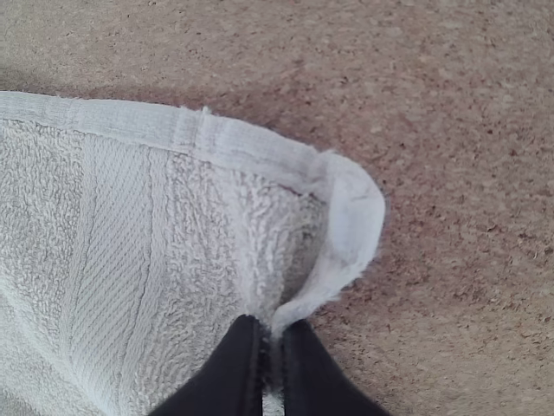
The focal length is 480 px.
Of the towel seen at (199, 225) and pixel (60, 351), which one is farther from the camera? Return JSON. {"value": "pixel (60, 351)"}
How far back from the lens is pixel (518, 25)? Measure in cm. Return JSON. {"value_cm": 7.5}
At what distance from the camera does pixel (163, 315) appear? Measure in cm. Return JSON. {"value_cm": 12.0}
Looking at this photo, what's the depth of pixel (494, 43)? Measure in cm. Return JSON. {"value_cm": 7.8}
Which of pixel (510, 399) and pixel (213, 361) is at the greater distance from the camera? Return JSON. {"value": "pixel (510, 399)"}
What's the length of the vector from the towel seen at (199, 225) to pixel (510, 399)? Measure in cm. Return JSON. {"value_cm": 8.5}
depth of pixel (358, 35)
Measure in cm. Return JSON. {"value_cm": 8.8}
